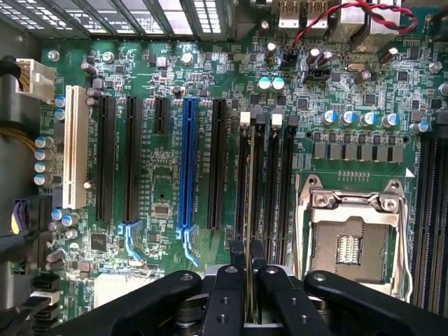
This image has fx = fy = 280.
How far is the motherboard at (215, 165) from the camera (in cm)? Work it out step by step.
Actual size ≈ 27.2 cm
Opposite edges: (36, 176), (420, 154)
Size in the image = √((420 − 36)² + (176 − 154)²) = 385 px
Depth = focal length × actual size / size in the image = 280 × 27.2 / 385 = 19.8 cm
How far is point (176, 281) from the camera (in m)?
0.099
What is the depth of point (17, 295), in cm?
20.1
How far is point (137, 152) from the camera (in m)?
0.199
